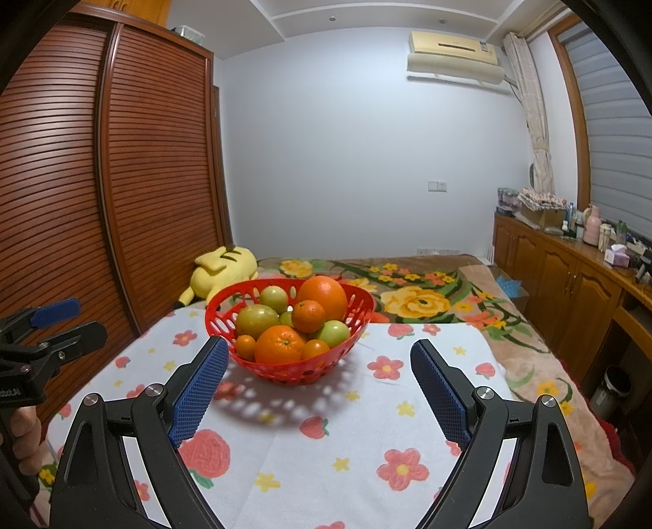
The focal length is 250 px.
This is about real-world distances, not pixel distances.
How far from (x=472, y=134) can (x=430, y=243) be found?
1080mm

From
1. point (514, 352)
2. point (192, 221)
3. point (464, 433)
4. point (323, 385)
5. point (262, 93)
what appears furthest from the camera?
point (262, 93)

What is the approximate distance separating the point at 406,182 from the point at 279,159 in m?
1.111

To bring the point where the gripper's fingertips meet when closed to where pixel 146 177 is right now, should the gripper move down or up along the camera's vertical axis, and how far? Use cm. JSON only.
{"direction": "up", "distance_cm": 40.2}

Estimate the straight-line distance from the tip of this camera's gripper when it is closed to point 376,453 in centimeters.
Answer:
19.6

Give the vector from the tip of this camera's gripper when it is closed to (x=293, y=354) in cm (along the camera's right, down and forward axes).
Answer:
(-3.2, 6.7, 16.4)

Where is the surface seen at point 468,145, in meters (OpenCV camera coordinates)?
(1.266, -1.055, 1.666)

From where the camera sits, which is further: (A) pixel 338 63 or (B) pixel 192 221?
(A) pixel 338 63

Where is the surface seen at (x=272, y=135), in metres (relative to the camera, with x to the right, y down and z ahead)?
(-0.415, -1.192, 1.974)

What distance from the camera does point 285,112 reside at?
187.4 cm

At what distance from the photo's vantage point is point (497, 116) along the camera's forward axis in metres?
1.476

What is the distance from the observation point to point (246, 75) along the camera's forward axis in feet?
5.815

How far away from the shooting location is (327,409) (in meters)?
0.283

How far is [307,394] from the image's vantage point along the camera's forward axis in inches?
12.16

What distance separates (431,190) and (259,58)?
2.009 metres

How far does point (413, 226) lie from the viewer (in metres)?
2.046

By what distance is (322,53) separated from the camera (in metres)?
1.591

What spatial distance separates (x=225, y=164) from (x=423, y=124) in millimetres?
1822

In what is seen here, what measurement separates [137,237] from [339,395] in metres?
0.897

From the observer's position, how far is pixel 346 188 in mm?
2041

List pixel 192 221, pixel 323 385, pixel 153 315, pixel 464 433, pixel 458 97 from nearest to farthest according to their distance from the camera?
pixel 464 433 → pixel 323 385 → pixel 153 315 → pixel 192 221 → pixel 458 97

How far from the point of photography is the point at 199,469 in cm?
18.9

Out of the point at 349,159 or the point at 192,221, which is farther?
the point at 349,159

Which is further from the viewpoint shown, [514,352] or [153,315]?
[153,315]

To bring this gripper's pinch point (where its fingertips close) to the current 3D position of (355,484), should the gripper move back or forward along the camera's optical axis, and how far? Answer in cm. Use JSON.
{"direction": "forward", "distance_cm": 5.2}

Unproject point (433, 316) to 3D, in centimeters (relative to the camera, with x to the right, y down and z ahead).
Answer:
(45.1, 18.5, 90.2)

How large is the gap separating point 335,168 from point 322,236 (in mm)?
617
